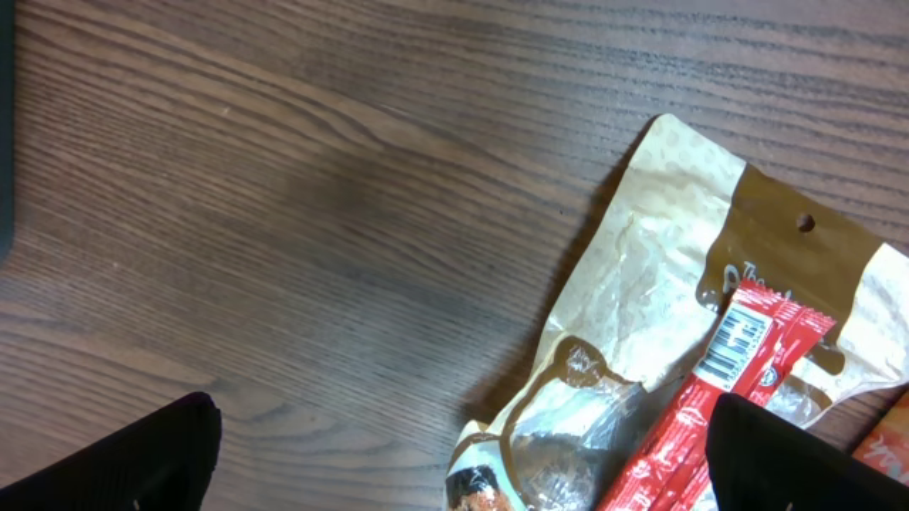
Could you tell me how long the barcode is in the real world?
A) 2 centimeters B) 3 centimeters
B
Estimate the real-world distance between the red stick packet at [771, 328] and the barcode at [740, 334]. (Unit: centimetres)
1 centimeter
